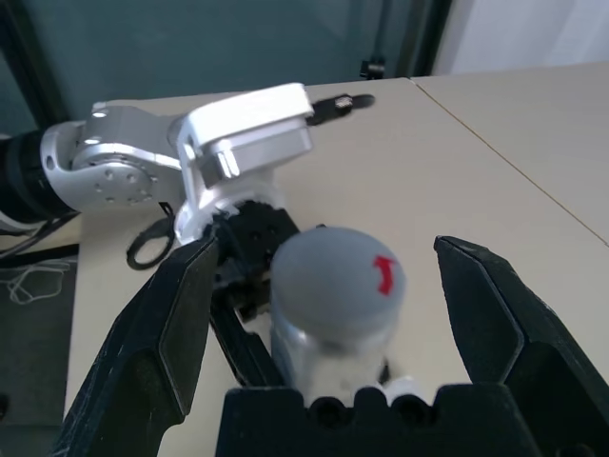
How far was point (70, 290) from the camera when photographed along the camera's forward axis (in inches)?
43.49

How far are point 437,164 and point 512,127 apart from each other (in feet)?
0.81

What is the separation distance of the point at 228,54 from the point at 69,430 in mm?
1186

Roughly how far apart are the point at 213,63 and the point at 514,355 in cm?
118.3

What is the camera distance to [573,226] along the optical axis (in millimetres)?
501

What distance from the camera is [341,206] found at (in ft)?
1.64

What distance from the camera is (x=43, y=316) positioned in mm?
1039

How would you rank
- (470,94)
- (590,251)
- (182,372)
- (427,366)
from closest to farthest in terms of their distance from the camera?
(182,372) < (427,366) < (590,251) < (470,94)

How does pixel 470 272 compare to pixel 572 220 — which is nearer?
pixel 470 272

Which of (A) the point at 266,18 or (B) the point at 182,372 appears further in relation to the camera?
(A) the point at 266,18

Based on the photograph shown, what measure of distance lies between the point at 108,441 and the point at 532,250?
1.673ft

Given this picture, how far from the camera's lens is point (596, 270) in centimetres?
44.1

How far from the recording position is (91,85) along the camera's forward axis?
1.04 m

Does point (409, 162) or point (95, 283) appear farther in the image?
point (409, 162)

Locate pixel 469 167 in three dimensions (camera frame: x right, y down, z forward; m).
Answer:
(0.275, -0.098, 0.596)

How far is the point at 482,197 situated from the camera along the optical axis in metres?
0.53

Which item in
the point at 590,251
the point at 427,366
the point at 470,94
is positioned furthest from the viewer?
the point at 470,94

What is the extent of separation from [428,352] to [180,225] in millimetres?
269

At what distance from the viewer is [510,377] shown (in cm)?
7.9

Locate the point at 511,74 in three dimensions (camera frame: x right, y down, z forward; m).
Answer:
(0.547, -0.393, 0.947)

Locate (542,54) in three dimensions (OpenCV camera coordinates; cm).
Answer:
(91.7, -64.9, 138.3)

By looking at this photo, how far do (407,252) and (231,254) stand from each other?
321 millimetres

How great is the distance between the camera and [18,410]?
2.841 feet
